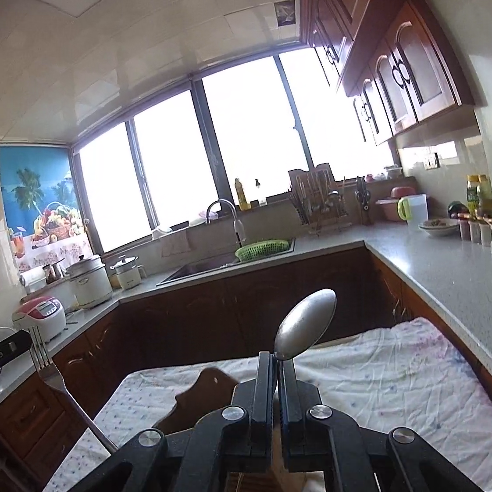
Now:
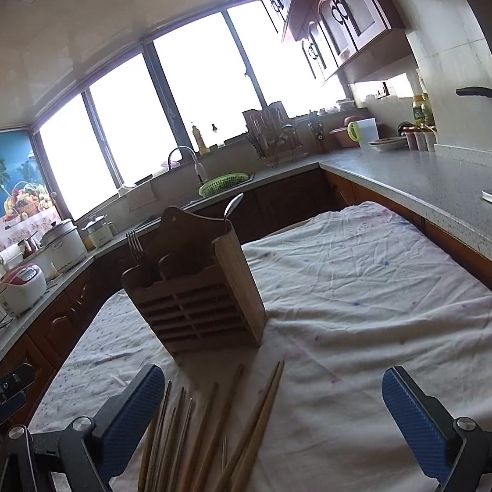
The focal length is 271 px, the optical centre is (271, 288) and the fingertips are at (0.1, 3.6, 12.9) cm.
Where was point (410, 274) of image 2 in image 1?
[460, 445]
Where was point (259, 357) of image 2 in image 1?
out of view
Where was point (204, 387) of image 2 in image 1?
out of view
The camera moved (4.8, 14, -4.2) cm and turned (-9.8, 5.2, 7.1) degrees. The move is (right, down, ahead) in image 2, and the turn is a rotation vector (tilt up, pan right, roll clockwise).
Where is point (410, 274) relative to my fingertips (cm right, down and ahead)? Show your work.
Match in image 1: (460, 445)
Lens distortion: too large to triangulate
Depth by eye: about 31.8 cm
Right of the camera: about 18.1 cm
Down from the camera: about -1.8 cm
From the fingertips = (right, down, depth) - fingertips = (18.1, -1.8, 31.8) - (0.1, 3.6, 12.9) = (18.0, -5.4, 18.9) cm
If I closed now, would that point be between the fingertips? no
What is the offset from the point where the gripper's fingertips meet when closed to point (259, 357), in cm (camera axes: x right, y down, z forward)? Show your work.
Match in image 1: out of view, so can't triangulate
Depth by eye: about 29.3 cm
Right of the camera: about -1.2 cm
Down from the camera: about 7.6 cm
From the fingertips = (right, down, depth) - fingertips = (-1.2, 7.6, 29.3) - (0.1, 3.6, 12.9) = (-1.3, 4.0, 16.4) cm
If I closed now, would that point be between the fingertips? no
